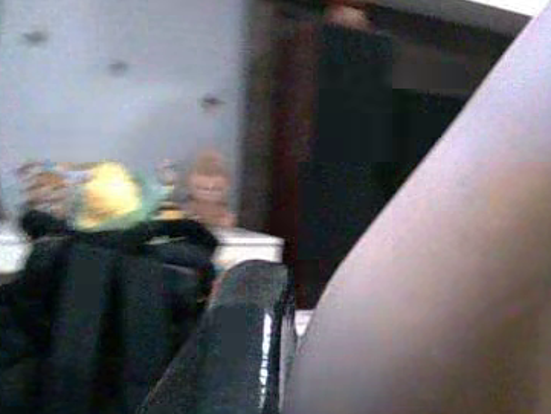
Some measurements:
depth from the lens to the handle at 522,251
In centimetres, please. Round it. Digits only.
7

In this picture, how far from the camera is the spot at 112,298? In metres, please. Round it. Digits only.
0.57

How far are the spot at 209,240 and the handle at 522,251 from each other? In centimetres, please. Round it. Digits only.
62

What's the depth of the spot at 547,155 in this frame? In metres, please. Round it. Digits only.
0.07

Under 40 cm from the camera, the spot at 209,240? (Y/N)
N

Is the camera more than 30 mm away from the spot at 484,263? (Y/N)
Y

